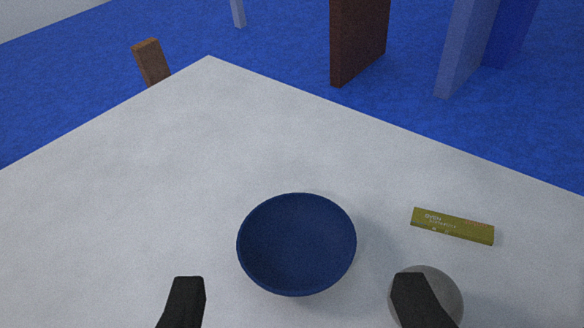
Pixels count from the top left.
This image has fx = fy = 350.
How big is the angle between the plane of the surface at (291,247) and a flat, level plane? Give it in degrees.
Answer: 0°
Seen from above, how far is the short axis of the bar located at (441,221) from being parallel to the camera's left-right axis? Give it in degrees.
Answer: 63°
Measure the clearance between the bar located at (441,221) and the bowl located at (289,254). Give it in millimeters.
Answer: 69 millimetres
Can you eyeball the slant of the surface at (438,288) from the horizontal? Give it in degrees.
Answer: 11°
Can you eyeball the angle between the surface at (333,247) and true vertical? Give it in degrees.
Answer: 61°
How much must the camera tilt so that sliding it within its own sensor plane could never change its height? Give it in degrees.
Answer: 46°
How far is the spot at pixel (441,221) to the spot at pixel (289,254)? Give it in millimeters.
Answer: 160 millimetres
